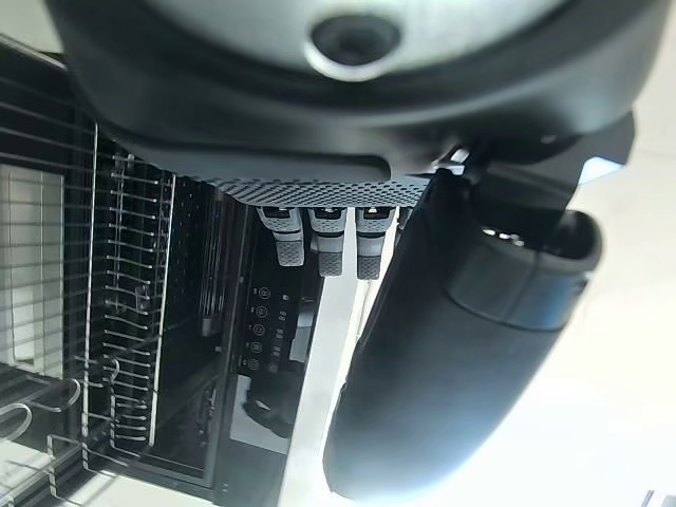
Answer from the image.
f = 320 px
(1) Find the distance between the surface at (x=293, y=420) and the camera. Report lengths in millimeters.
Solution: 384 mm.
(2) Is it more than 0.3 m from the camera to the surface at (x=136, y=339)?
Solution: Yes.
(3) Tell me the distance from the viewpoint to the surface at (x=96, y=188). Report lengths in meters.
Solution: 0.364 m.
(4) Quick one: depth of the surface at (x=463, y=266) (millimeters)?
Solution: 50 mm.
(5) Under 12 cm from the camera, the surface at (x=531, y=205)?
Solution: Yes.
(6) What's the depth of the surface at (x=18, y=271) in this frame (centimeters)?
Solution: 38.5 cm.
